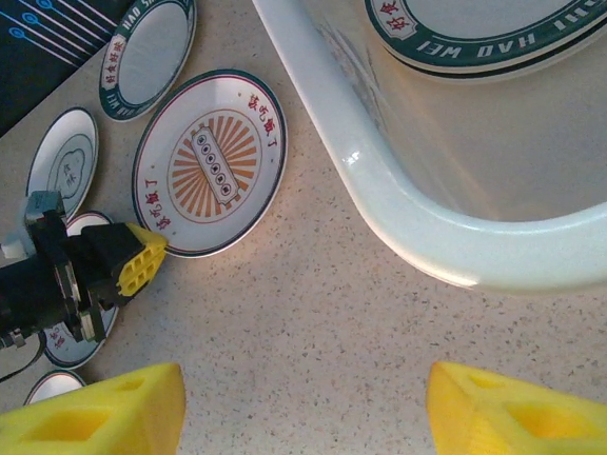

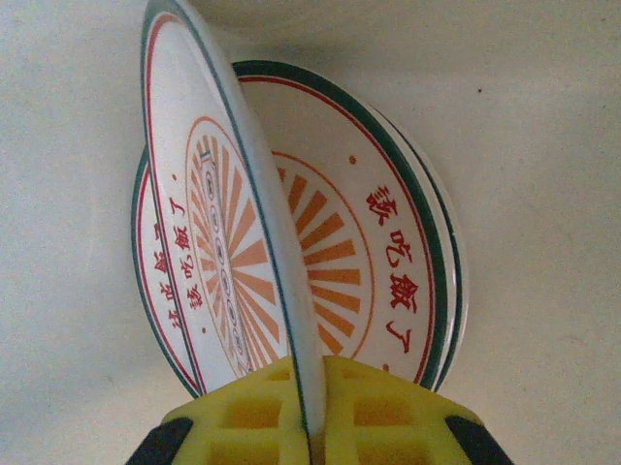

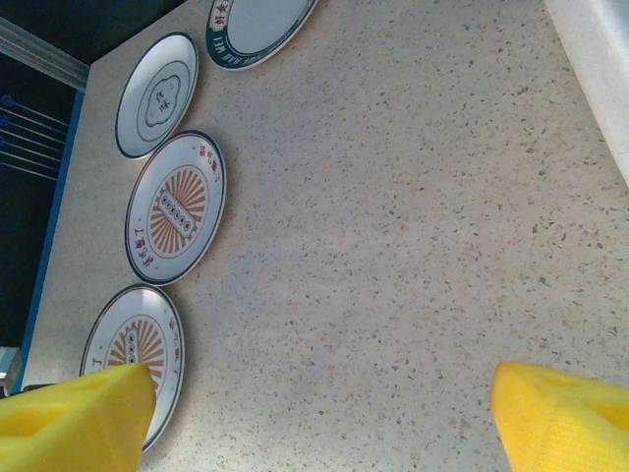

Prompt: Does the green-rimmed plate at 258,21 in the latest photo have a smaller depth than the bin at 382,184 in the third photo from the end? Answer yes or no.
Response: no

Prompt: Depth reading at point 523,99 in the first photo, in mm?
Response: 255

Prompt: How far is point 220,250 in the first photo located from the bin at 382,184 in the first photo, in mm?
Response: 273

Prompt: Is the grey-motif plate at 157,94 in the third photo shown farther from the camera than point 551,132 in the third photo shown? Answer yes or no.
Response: yes

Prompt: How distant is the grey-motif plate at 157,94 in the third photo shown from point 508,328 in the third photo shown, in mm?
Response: 514

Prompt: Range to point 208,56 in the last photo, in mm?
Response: 484

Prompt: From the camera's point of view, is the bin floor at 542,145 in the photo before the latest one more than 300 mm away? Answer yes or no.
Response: no

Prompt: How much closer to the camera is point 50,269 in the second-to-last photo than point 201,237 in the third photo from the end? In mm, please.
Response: 193

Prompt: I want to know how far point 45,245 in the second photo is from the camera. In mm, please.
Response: 189

